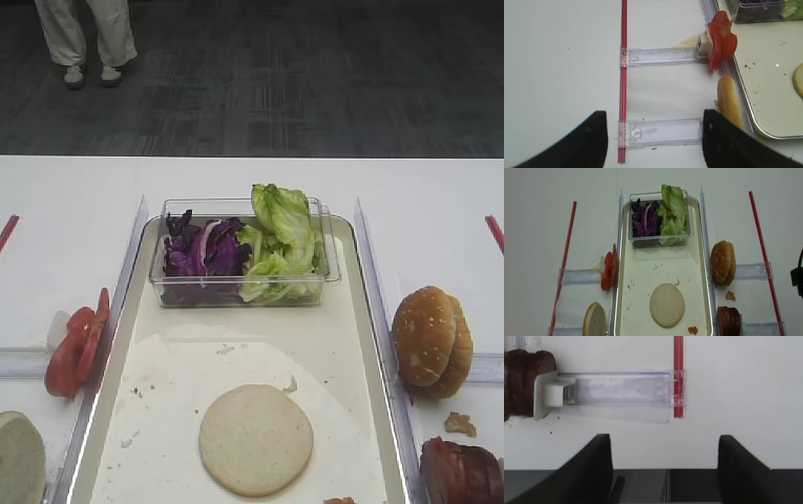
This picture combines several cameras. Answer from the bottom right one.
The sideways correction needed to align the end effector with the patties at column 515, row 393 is 12.5 cm to the left.
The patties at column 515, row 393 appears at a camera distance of 22.7 cm.
